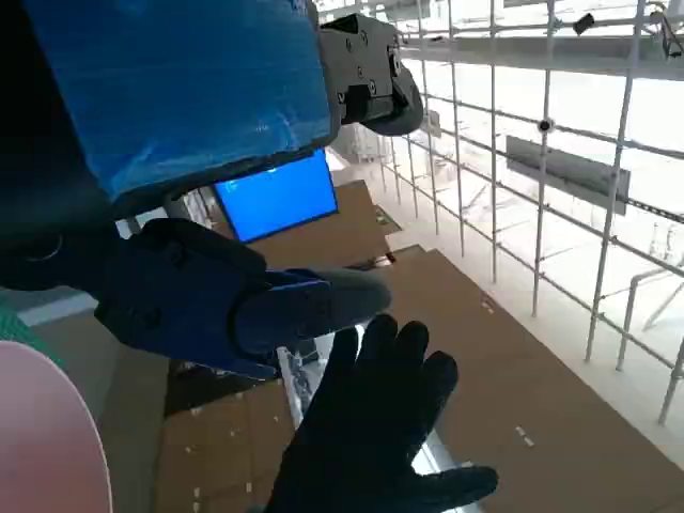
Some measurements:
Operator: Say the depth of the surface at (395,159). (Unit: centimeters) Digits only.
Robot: 542.5
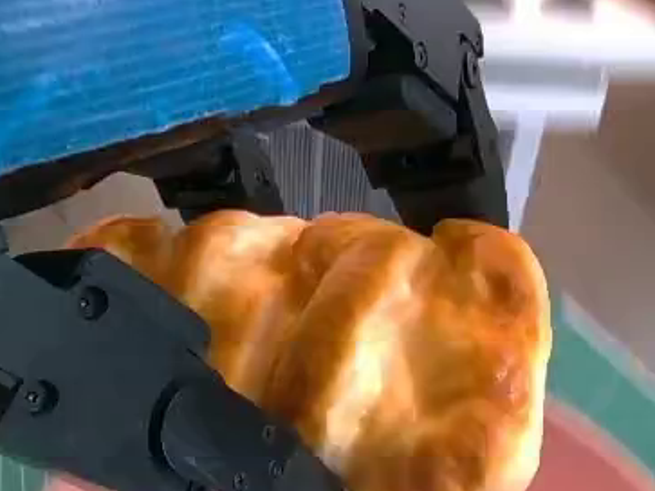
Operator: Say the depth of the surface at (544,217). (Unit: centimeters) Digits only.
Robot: 222.9
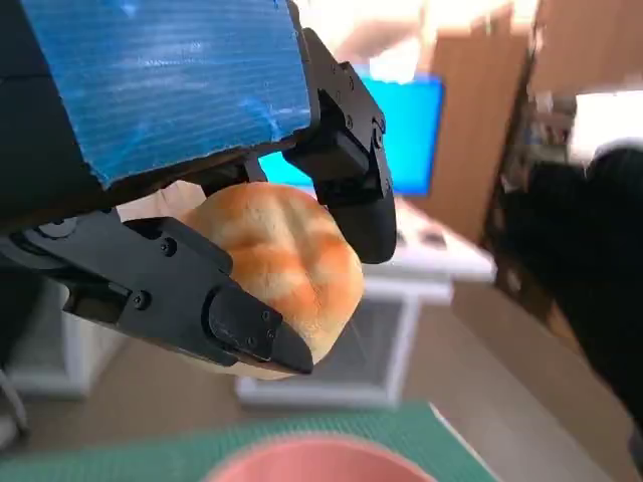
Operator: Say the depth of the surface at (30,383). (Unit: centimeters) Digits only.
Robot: 133.7
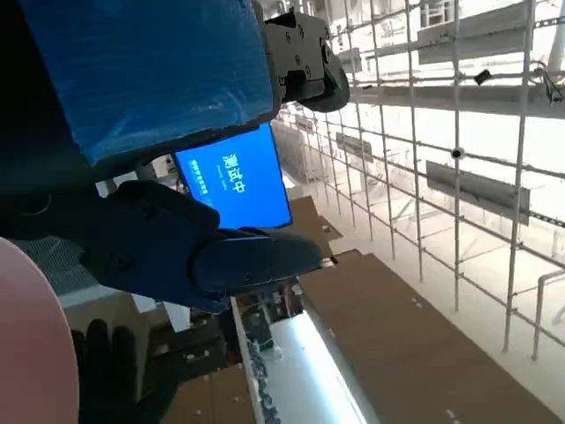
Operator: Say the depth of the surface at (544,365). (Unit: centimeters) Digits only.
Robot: 252.9
